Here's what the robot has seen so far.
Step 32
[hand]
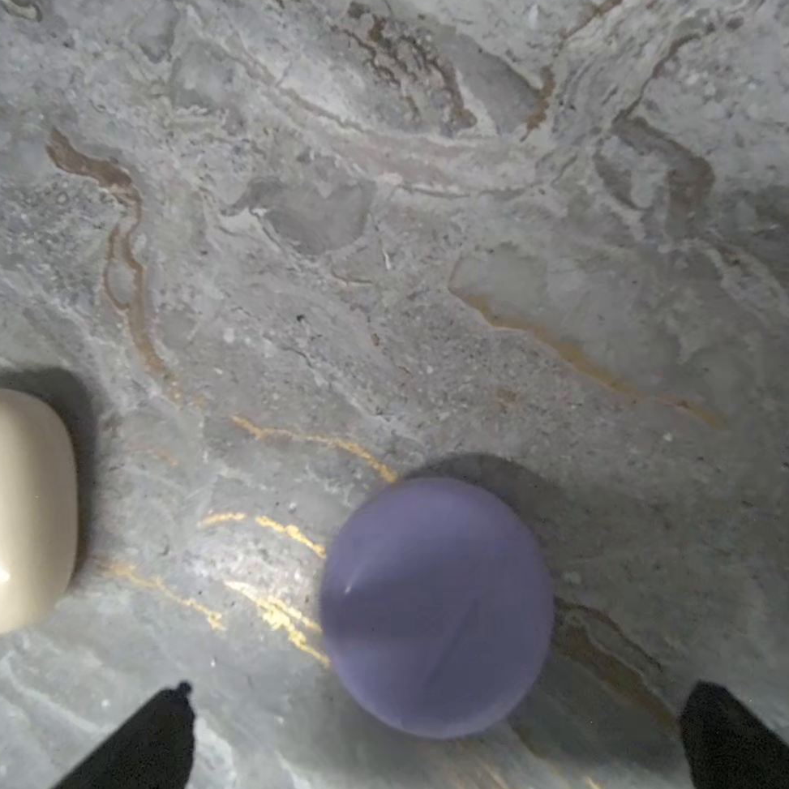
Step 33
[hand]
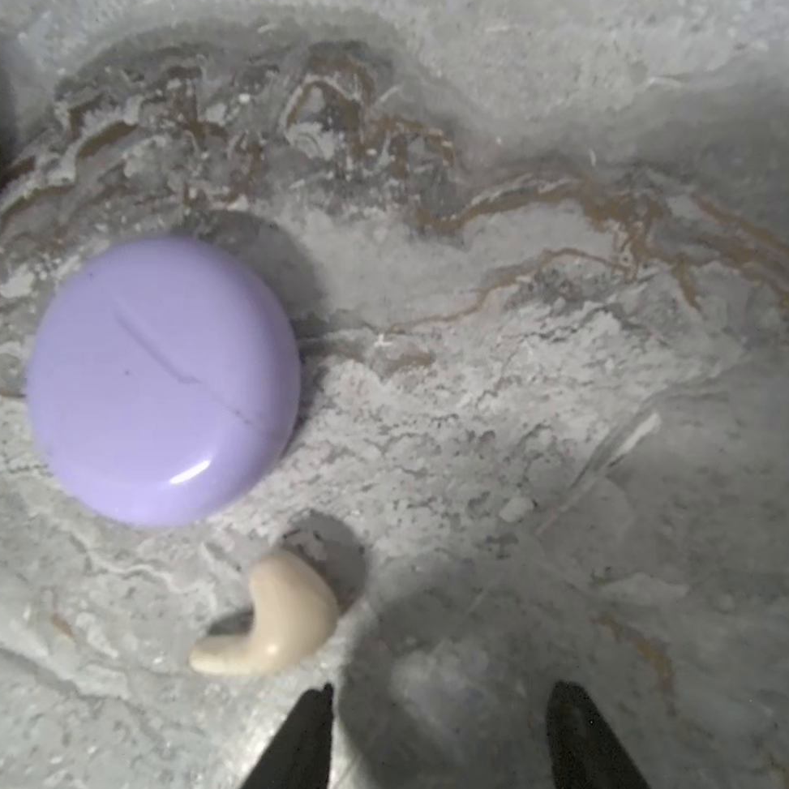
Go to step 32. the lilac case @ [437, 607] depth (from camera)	10.6 cm
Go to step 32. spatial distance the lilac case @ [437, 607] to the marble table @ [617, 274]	7.8 cm
